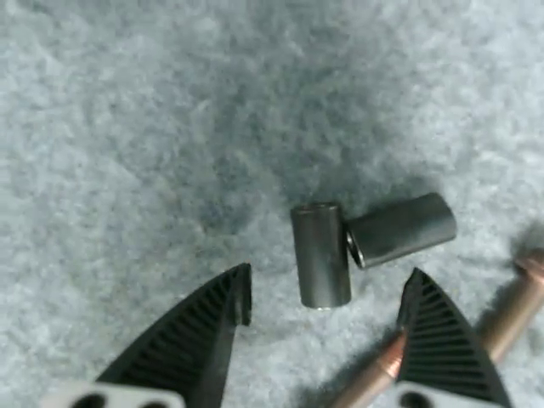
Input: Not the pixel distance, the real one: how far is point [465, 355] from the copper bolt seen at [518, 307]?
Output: Somewhere around 67 mm.
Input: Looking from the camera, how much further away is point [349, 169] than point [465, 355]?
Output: Point [349, 169] is 52 mm farther back.
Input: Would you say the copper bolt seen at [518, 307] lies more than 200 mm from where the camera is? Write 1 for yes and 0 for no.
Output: 0
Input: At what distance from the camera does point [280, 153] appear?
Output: Roughly 137 mm from the viewpoint.
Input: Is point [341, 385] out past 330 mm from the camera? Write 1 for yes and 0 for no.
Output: 0
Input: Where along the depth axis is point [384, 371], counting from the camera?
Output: Close to 138 mm.
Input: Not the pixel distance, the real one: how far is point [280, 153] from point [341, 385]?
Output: They're about 90 mm apart.
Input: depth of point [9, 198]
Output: It's 133 mm away.
